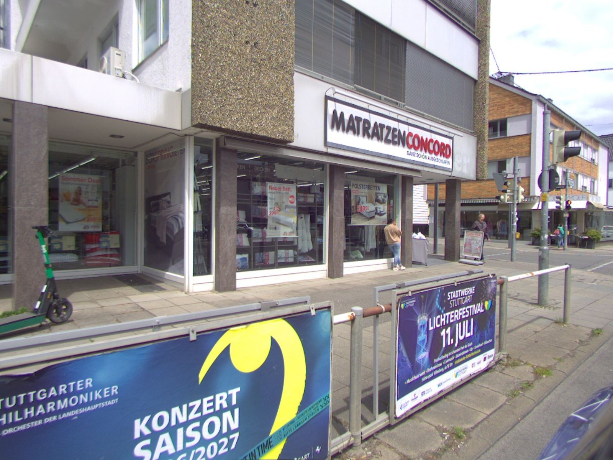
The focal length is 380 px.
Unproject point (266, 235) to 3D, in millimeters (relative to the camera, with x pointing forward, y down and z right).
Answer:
(8923, 121, -954)

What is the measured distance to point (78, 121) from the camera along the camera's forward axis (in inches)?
241

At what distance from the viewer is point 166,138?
737 cm

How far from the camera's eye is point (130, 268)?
27.8ft

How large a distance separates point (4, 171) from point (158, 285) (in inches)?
431

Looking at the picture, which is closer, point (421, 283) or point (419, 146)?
point (421, 283)

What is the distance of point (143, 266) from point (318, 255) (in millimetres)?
4762

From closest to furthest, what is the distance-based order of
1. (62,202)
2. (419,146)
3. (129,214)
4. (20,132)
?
(20,132) < (62,202) < (129,214) < (419,146)

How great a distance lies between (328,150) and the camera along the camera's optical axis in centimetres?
877

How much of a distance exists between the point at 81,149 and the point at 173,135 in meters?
2.77

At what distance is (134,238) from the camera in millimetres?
8684

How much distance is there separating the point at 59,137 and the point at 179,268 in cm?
349

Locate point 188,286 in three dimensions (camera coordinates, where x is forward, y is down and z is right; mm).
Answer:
(6999, 1016, -2212)

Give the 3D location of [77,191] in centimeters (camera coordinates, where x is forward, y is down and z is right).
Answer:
(778, -78, -490)

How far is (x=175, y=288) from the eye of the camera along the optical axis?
7095mm

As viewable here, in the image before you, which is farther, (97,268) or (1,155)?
(1,155)

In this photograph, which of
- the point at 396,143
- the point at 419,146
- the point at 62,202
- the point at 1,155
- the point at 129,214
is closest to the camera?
the point at 62,202

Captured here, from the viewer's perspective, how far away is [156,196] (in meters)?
8.08

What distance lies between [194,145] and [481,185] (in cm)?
2571

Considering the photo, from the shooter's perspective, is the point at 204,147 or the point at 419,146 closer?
the point at 204,147

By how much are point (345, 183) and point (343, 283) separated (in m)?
3.81

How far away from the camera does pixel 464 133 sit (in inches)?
530

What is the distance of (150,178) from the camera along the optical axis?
836 cm
